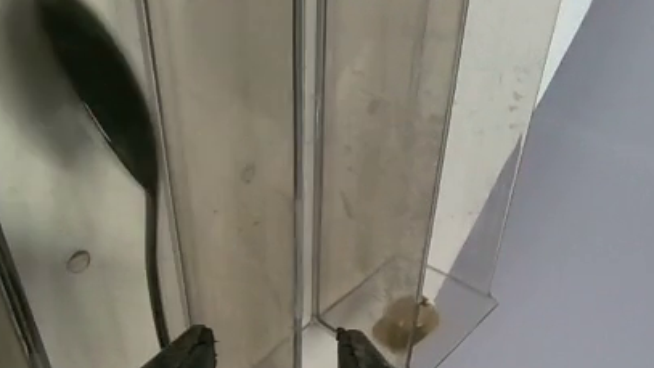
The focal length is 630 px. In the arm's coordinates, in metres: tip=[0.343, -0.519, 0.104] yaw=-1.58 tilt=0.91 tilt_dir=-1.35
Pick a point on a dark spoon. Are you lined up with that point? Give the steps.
Dark spoon: pixel (94, 63)
Where the gripper would land if lowered straight down: (63, 211)
Error right in the image ~ 0.021 m
Error up in the image ~ 0.039 m
Image right, in the arm's axes = (cos(yaw), sin(yaw)) = (cos(-1.58), sin(-1.58)) = (-0.009, -1.000)
Image up, in the arm's axes = (-sin(yaw), cos(yaw)) = (1.000, -0.009)
Move = error right * image right + error up * image up = 0.021 * (-0.009, -1.000) + 0.039 * (1.000, -0.009) = (0.039, -0.021) m
New position = tip + move = (0.343, -0.519) + (0.039, -0.021) = (0.382, -0.540) m
Distance to move = sqrt(0.039**2 + (-0.021)**2) = 0.044 m
Lined up (within 0.02 m)? 0.044 >= 0.02, so no
